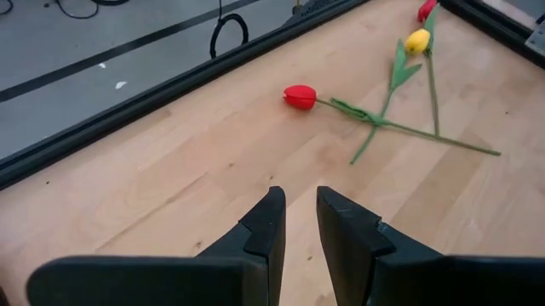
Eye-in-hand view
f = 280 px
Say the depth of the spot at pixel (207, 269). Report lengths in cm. around 3.5 cm
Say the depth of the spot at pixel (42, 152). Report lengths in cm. around 29.4 cm
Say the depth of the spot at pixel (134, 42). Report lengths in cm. around 161.3 cm
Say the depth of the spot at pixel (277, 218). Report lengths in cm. around 7.8 cm
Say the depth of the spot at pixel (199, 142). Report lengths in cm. around 34.5 cm
